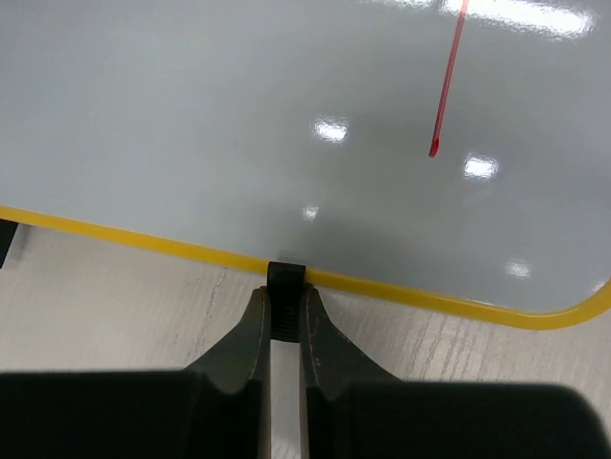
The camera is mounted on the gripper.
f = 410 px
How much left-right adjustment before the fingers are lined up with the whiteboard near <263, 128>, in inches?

0.4 inches to the left

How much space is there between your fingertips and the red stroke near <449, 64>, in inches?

4.2 inches

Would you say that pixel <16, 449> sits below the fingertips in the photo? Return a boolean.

true

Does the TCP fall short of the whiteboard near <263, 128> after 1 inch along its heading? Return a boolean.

true

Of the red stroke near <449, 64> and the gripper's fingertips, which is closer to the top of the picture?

the red stroke near <449, 64>

